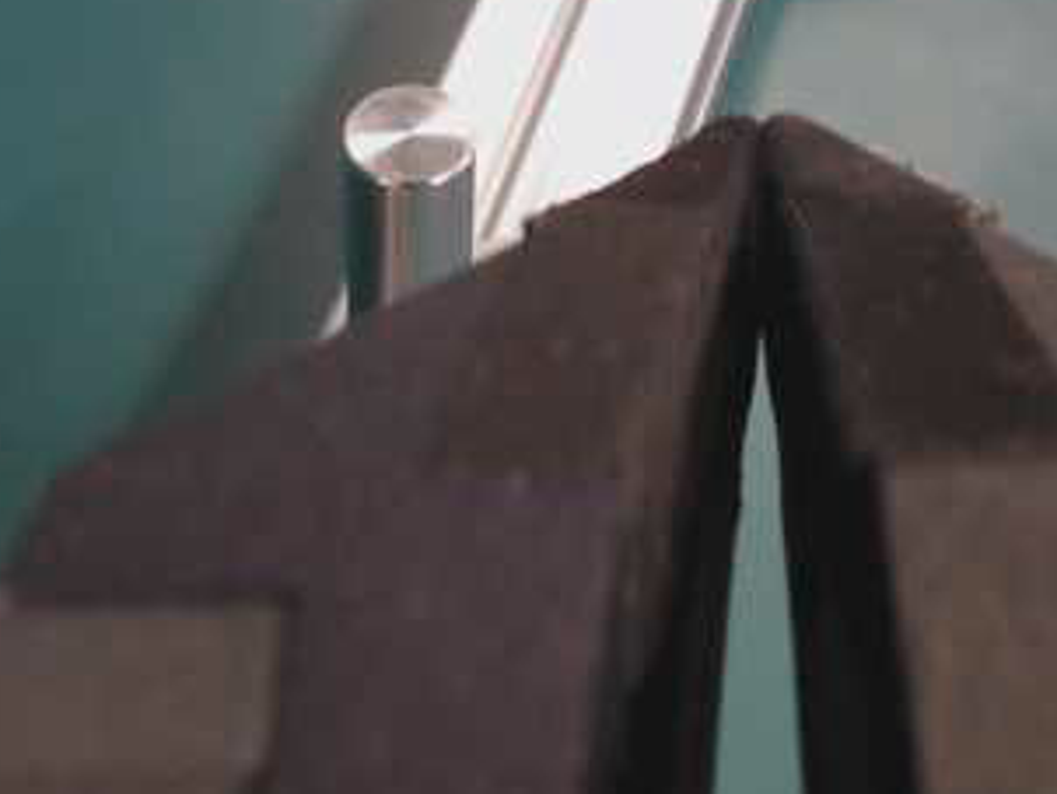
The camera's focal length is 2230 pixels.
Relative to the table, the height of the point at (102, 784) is 0.173m.
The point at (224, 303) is 0.000m above the table.
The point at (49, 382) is 0.000m above the table.
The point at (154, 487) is 0.166m above the table.
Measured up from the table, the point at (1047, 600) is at 0.173m.
